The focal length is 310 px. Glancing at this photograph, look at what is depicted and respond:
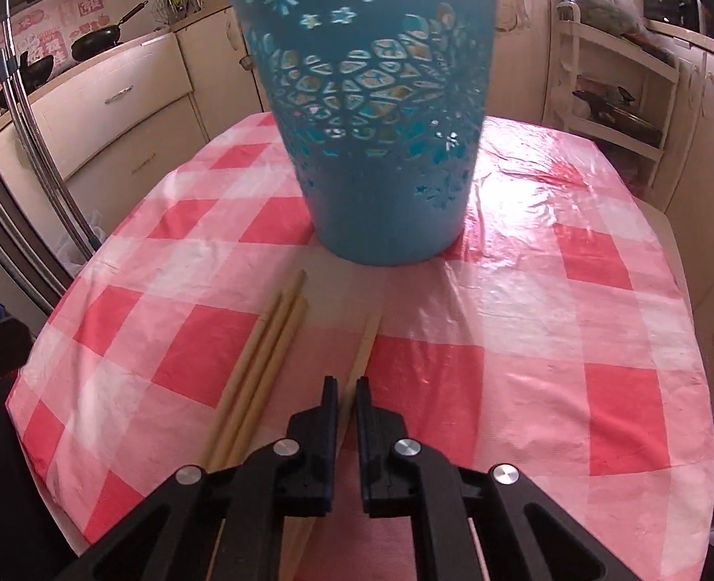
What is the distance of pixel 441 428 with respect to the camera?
0.114 meters

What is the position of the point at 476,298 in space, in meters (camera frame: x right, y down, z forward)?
(0.063, 0.003, 0.157)

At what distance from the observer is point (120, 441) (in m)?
0.116

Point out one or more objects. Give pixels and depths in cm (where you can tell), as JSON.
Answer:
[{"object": "shelf rack", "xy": [618, 81]}, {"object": "basket", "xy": [373, 122], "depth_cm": 10.8}, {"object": "single chopstick", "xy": [366, 342], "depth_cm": 14.6}, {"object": "wok", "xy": [98, 33]}]

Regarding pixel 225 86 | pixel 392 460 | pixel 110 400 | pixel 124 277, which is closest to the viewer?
pixel 392 460

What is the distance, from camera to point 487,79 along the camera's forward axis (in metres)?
0.109

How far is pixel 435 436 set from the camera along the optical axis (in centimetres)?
11.2

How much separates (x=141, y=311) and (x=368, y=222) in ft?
0.528

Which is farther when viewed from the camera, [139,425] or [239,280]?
[239,280]

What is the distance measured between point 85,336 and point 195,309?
10.6 centimetres

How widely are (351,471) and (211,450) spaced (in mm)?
63

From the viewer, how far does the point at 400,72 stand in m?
0.091

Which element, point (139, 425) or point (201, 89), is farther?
point (201, 89)

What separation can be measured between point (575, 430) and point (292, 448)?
11.7cm

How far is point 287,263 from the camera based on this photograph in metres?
0.190

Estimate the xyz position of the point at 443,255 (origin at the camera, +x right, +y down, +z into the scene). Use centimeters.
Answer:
(5.1, -2.1, 18.0)

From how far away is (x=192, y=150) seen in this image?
1.272 m

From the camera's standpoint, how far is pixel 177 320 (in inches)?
6.63
